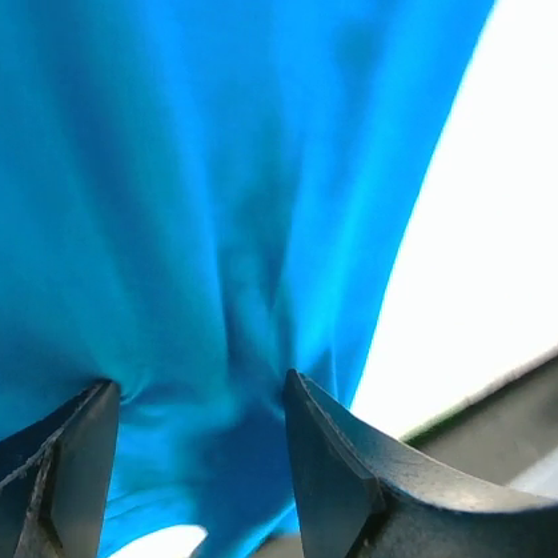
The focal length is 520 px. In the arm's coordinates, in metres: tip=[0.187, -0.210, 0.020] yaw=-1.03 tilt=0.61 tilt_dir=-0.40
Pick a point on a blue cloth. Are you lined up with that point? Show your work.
Blue cloth: pixel (33, 199)
Spot straight below the gripper: (184, 372)
Offset right in the picture ≈ -0.033 m
Offset up in the picture ≈ 0.057 m
Picture right, in the arm's axes = (cos(yaw), sin(yaw)) = (cos(-1.03), sin(-1.03)) = (0.515, -0.857)
Picture up, in the arm's axes = (-sin(yaw), cos(yaw)) = (0.857, 0.515)
Move = offset right * picture right + offset up * picture up = -0.033 * (0.515, -0.857) + 0.057 * (0.857, 0.515) = (0.032, 0.058) m
Target = tip + move = (0.187, -0.210) + (0.032, 0.058) = (0.219, -0.152) m
Distance to move = sqrt(0.032^2 + 0.058^2) = 0.066 m
Lined up (within 0.02 m)? 0.066 >= 0.02, so no
